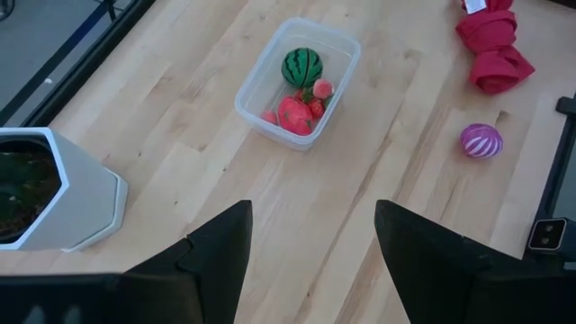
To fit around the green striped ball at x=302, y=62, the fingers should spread 0.060 m.
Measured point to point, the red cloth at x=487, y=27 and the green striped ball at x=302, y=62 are 0.301 m apart.
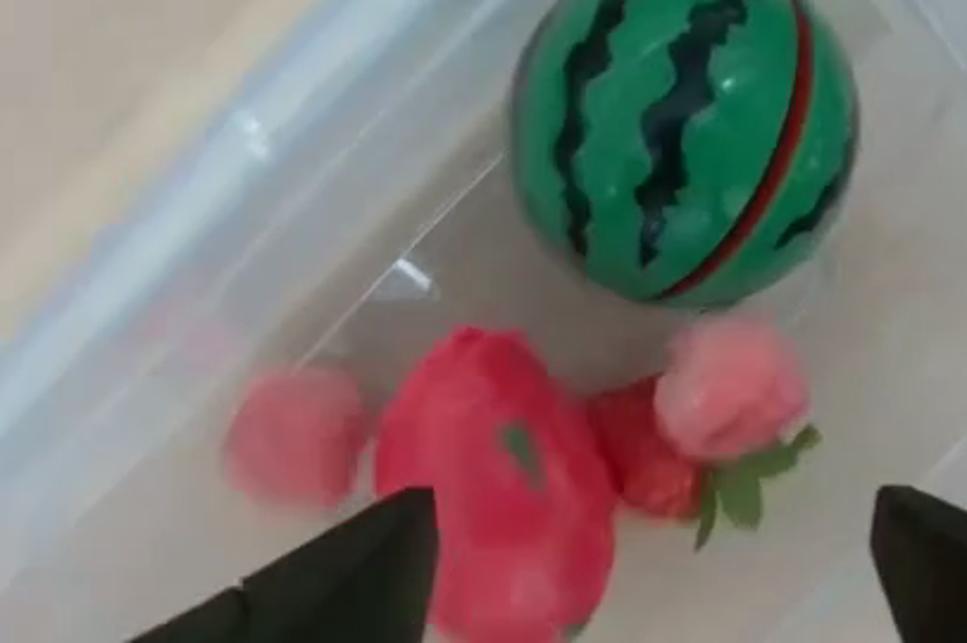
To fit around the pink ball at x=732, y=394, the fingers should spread 0.028 m.
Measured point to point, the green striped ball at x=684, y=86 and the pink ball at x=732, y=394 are 0.056 m apart.
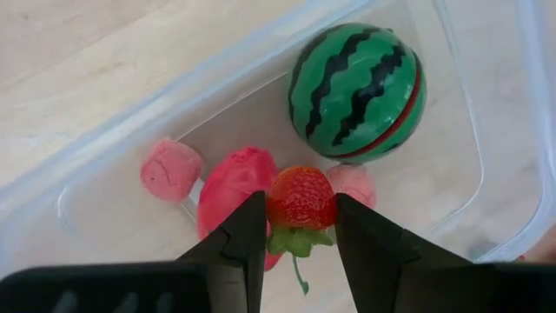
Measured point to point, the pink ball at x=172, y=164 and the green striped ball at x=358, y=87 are 0.091 m apart.
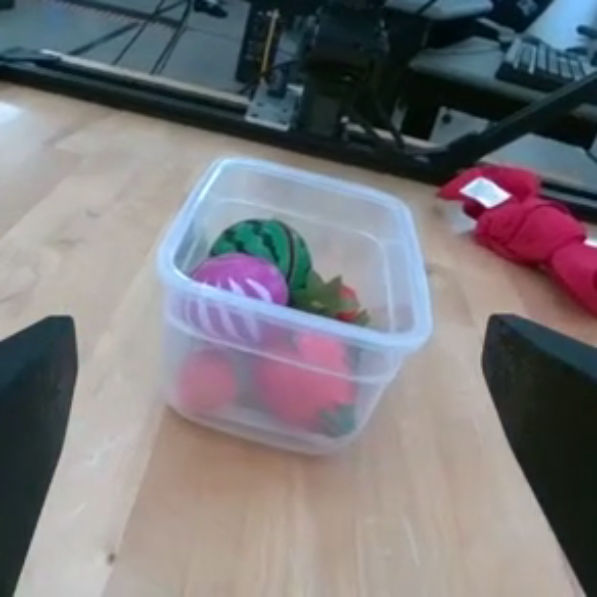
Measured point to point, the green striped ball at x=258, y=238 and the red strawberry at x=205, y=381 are 0.104 m apart.
